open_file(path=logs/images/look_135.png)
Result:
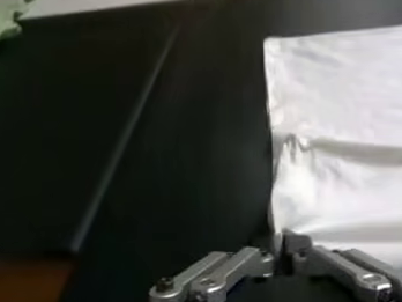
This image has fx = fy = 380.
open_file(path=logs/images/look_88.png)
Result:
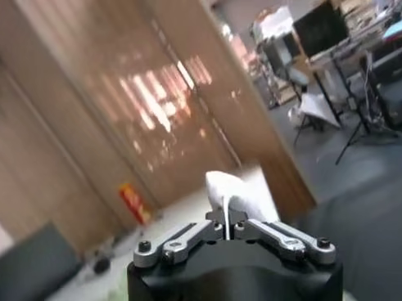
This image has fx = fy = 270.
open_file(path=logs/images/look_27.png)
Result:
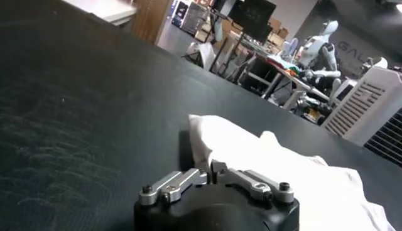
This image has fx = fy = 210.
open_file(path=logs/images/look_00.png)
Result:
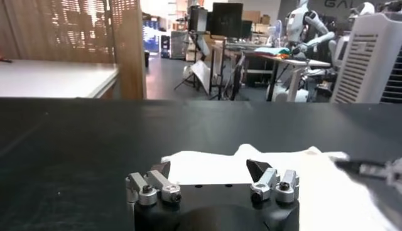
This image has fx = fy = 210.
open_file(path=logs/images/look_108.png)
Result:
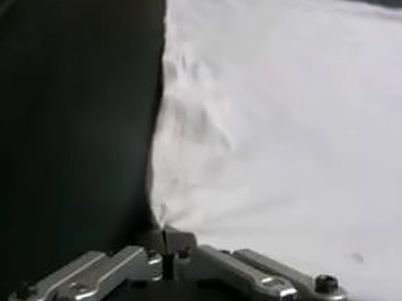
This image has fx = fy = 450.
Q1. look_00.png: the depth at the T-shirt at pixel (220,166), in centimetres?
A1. 35.3 cm

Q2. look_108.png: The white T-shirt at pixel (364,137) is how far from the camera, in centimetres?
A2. 39.8 cm

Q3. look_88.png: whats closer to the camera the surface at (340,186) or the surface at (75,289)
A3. The surface at (75,289)

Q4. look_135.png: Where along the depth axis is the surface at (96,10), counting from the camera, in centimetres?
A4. 72.2 cm

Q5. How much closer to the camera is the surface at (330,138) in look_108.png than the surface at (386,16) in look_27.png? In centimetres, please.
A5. 486.3 cm

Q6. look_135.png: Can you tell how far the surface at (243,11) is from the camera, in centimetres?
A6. 58.3 cm

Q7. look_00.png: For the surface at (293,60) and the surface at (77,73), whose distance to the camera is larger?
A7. The surface at (293,60)

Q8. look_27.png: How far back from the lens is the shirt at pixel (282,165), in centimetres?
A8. 30.7 cm

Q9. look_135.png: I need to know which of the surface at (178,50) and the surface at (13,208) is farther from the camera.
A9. The surface at (178,50)

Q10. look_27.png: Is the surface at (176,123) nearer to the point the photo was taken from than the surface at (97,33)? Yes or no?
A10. Yes

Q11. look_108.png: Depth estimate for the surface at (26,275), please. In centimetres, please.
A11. 23.9 cm

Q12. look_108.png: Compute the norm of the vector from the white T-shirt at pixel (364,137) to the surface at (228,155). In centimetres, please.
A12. 12.7 cm

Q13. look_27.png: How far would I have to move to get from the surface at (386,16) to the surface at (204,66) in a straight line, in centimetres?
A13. 545.4 cm

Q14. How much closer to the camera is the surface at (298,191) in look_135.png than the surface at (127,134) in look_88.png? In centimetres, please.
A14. 111.6 cm

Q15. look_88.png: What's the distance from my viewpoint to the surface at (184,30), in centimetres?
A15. 111.6 cm

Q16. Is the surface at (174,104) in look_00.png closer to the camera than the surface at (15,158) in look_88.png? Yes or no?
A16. Yes

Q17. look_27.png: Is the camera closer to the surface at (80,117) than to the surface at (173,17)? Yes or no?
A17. Yes

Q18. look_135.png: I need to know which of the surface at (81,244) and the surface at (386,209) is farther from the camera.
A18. The surface at (81,244)

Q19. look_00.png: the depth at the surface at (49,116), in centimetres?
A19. 48.7 cm

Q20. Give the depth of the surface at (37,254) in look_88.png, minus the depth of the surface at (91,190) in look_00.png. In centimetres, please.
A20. 82.5 cm

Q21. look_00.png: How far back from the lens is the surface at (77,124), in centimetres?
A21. 46.2 cm

